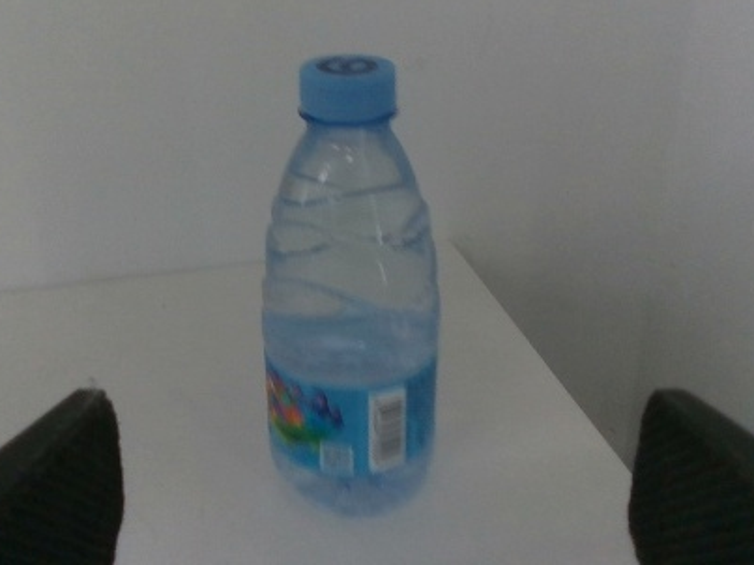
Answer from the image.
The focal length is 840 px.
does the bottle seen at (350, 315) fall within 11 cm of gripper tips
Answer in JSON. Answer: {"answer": false}
